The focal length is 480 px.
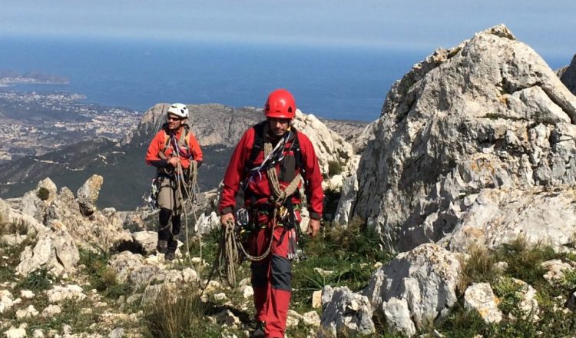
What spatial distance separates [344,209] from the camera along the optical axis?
12148mm

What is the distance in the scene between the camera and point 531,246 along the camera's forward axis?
19.9ft

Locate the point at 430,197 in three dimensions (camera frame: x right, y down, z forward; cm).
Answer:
(279, 56, 948)

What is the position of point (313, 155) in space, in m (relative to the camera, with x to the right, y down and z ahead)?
(0.34, -0.18, 6.50)

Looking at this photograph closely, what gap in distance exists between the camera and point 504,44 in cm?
1004

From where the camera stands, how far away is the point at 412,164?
34.0 ft

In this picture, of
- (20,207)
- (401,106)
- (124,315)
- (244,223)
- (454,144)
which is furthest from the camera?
(20,207)

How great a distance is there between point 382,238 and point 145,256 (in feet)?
18.6

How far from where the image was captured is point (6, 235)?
1147 cm

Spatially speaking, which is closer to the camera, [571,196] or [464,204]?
[571,196]

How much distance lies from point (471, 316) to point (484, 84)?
6.34 meters

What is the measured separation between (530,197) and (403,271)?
8.73 feet

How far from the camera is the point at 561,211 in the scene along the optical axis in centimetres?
655

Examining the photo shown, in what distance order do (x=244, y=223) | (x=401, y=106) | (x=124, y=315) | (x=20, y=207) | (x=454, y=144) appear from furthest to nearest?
1. (x=20, y=207)
2. (x=401, y=106)
3. (x=454, y=144)
4. (x=124, y=315)
5. (x=244, y=223)

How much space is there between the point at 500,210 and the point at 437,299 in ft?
8.12

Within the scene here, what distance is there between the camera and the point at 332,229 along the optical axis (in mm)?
11406

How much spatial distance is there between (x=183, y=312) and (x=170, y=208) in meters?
4.88

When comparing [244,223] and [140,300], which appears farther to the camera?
[140,300]

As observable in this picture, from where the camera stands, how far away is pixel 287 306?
244 inches

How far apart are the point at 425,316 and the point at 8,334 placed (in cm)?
564

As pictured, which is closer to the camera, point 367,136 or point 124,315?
point 124,315

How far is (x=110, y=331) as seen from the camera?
277 inches

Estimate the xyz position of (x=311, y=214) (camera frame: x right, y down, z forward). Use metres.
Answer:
(0.32, 0.63, 6.65)
